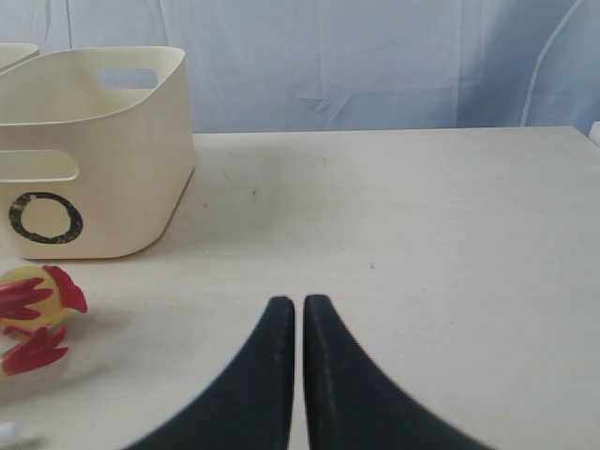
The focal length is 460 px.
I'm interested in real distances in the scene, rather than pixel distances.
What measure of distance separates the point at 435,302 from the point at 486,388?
0.081m

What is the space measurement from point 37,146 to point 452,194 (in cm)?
40.4

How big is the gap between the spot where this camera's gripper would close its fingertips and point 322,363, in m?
0.036

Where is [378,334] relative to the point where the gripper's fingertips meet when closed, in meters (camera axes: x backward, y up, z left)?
(-0.230, -0.065, -0.061)

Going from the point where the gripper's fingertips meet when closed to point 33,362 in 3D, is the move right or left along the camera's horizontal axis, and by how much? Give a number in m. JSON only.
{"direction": "left", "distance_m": 0.185}

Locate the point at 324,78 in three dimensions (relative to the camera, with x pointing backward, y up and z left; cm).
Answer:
(-73.9, 20.3, -4.2)

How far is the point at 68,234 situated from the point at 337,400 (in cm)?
40.9

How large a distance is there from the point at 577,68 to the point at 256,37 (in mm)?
481

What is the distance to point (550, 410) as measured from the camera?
0.963 ft

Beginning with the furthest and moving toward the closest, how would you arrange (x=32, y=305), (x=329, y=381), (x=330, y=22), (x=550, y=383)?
(x=330, y=22)
(x=32, y=305)
(x=550, y=383)
(x=329, y=381)

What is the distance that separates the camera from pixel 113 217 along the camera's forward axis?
1.346 feet

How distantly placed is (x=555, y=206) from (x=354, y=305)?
258mm

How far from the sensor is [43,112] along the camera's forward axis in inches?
20.99

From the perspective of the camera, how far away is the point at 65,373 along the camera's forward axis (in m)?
0.330

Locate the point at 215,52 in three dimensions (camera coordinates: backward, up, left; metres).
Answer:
(-0.745, 0.247, 0.133)

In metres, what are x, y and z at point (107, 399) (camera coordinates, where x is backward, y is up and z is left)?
(-0.312, -0.130, 0.128)

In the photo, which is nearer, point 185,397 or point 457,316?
point 185,397

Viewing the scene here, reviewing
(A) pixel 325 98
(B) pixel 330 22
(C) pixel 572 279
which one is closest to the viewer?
(C) pixel 572 279

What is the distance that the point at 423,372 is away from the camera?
1.049ft

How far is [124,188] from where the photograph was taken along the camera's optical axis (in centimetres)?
40.2

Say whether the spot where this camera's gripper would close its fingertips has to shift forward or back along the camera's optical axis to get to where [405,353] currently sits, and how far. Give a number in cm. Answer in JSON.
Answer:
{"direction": "forward", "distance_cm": 21.4}

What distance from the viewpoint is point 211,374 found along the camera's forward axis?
0.325m

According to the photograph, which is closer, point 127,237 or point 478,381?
point 478,381

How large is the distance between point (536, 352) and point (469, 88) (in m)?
0.488

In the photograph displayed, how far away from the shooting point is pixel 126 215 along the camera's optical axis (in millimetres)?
415

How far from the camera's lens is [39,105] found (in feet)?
1.736

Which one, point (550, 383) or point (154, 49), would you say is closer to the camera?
point (550, 383)
